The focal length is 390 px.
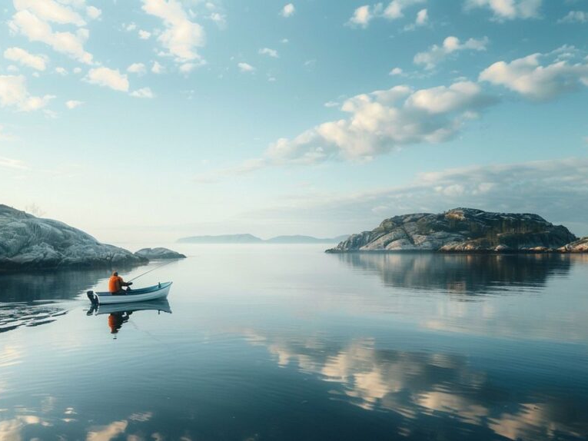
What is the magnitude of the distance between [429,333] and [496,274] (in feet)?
193

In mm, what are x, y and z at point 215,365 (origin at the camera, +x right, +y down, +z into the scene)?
(-3962, 7390, 19824)

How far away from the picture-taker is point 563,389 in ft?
52.0

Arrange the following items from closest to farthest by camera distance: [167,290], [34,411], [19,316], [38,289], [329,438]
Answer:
[329,438] < [34,411] < [19,316] < [167,290] < [38,289]

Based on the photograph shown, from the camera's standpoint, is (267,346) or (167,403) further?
(267,346)

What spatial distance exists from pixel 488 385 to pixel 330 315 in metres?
18.9

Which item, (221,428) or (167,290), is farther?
(167,290)

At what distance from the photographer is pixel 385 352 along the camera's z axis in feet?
71.9

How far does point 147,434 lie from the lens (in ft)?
40.9

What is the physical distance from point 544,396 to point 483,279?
57.0 metres

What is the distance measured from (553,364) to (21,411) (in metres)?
23.5

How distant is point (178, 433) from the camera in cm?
1248

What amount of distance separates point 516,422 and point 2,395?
19663mm

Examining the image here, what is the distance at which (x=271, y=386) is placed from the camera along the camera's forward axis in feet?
54.5

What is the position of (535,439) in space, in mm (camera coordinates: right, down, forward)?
(7350, 6690, 11631)

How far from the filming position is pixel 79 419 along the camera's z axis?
13.6 m

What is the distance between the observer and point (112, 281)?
4101 cm

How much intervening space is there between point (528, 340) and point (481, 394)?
1124 centimetres

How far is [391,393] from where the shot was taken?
51.0 ft

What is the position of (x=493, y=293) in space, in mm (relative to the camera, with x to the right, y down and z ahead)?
(24449, 9032, 46856)

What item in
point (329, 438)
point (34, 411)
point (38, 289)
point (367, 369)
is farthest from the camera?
point (38, 289)

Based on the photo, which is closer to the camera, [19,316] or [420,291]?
[19,316]

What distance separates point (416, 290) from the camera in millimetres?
51856
